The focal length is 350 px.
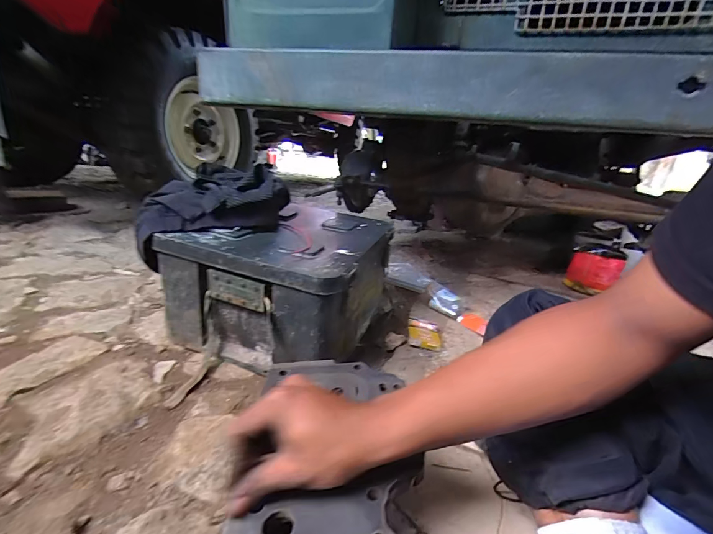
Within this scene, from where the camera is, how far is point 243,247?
60.6 centimetres

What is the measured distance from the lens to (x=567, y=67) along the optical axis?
0.524 m

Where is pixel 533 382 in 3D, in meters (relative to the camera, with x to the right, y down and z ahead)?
(0.150, 0.098, 0.296)

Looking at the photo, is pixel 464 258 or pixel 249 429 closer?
pixel 249 429

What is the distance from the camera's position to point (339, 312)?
580 millimetres

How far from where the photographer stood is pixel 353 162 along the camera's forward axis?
46.03 inches

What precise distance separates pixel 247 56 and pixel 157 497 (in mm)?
698

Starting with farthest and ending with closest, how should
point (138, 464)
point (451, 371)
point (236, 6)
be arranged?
point (236, 6) > point (138, 464) > point (451, 371)

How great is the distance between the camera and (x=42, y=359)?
597 mm

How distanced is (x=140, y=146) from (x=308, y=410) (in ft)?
4.289

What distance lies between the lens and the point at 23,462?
432mm

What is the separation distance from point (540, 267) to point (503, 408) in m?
1.374

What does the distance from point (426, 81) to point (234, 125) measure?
1.308m

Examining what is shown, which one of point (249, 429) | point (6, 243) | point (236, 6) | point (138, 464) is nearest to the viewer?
point (249, 429)

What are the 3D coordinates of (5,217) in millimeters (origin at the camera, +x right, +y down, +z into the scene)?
(-1270, -179, 1267)

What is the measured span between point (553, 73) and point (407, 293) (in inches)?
24.92

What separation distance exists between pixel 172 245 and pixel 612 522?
0.670m

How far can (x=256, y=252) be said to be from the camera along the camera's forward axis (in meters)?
0.587

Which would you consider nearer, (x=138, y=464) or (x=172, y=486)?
(x=172, y=486)

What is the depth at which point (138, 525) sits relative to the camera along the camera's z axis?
0.358 meters

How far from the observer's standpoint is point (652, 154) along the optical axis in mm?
1310

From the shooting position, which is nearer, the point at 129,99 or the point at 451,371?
the point at 451,371

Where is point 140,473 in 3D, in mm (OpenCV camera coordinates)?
(-274, 262, 443)
